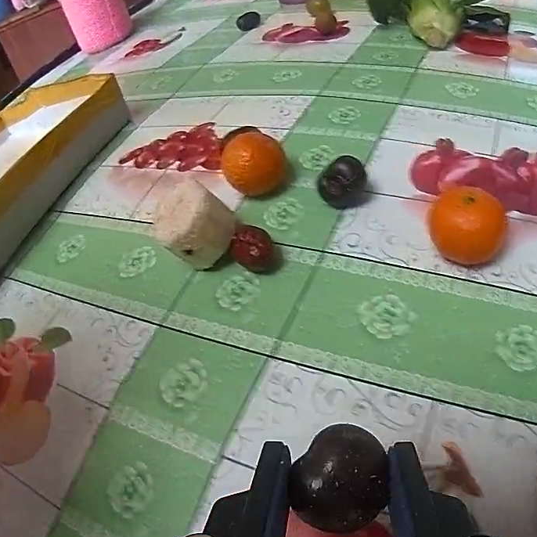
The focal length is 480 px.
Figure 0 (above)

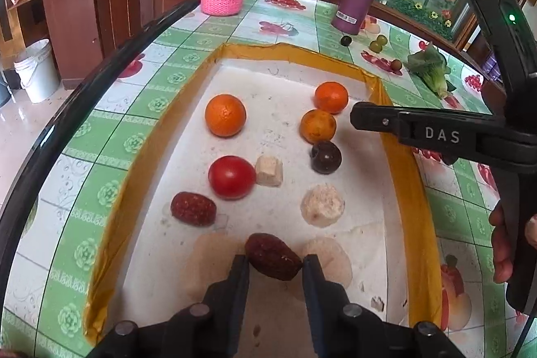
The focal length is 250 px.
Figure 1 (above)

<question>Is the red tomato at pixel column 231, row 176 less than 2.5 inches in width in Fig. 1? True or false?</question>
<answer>True</answer>
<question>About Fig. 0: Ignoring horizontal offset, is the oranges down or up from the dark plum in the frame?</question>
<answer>Up</answer>
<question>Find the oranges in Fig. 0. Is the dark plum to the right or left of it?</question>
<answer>Left</answer>
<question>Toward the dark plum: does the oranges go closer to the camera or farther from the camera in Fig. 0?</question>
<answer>Closer</answer>
